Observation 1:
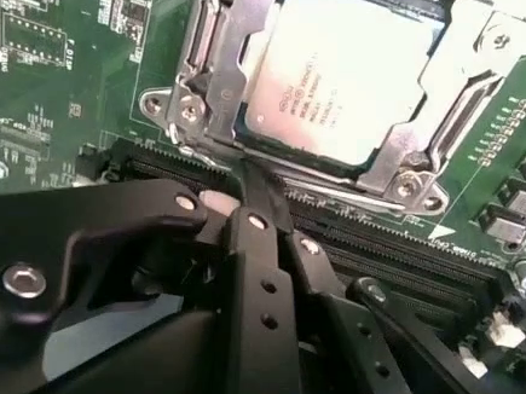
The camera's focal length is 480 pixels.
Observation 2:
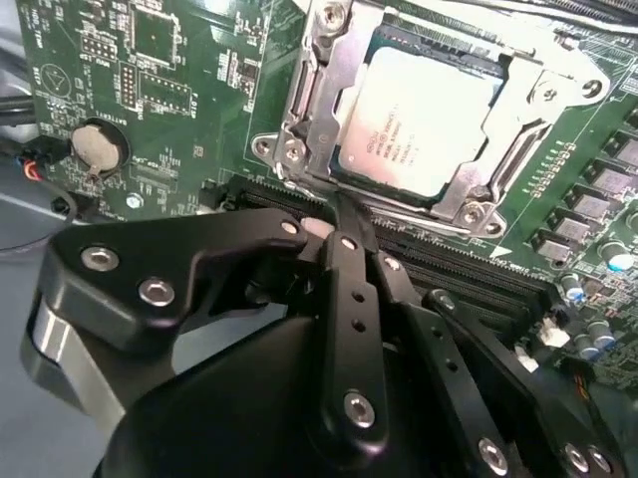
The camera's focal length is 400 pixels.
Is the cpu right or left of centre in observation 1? right
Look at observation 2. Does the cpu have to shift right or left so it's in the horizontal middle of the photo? left
